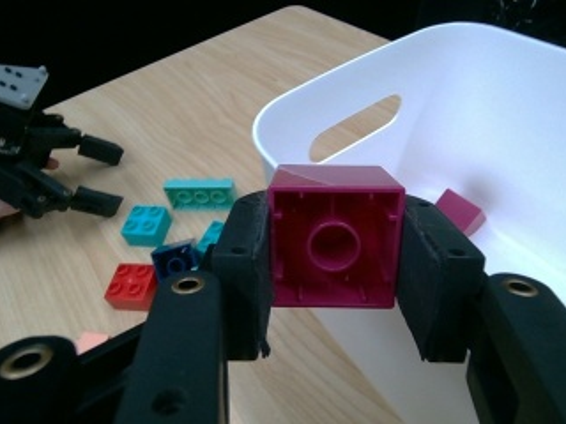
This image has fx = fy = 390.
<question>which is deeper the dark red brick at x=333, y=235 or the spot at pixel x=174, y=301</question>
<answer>the dark red brick at x=333, y=235</answer>
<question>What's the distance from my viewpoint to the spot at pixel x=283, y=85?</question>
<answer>49.3 centimeters</answer>
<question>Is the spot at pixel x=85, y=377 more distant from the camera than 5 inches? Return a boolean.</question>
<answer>false</answer>
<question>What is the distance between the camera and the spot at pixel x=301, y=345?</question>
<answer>26.9 centimeters</answer>
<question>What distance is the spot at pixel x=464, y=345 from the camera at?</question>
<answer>7.6 centimeters</answer>
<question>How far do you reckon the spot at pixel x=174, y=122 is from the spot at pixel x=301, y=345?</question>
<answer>31.6 centimeters</answer>
